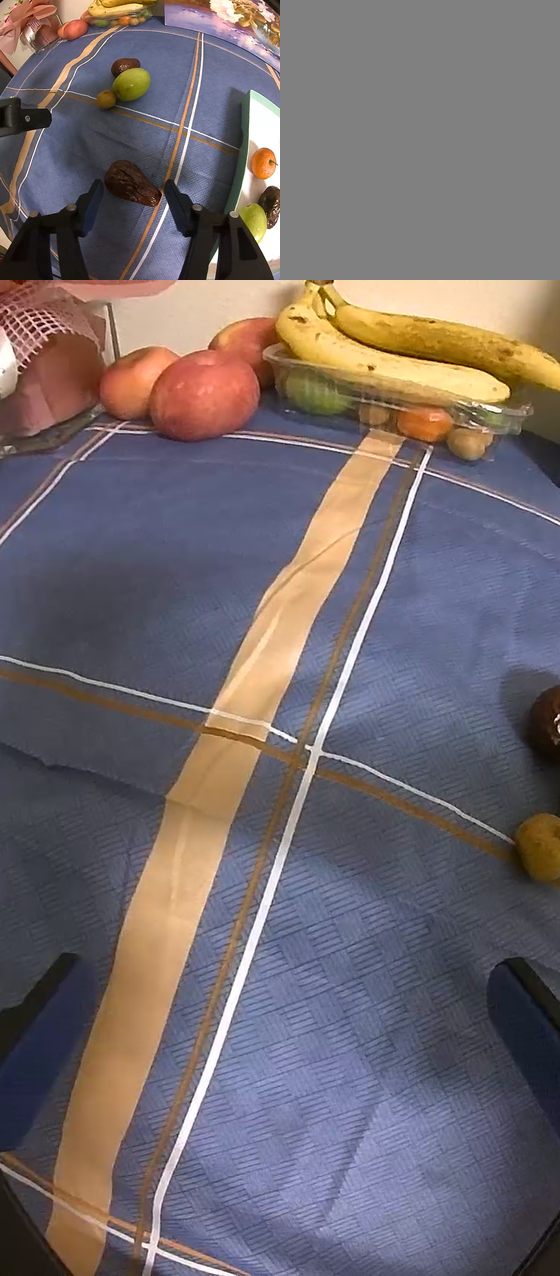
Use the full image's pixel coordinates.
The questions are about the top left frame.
Prompt: How wide is the wrinkled dark date located at (131, 183) from the gripper's point of view?
Response: 1.1 in

Prompt: What size is the wrinkled dark date located at (131, 183) along its longest edge?
Response: 2.1 in

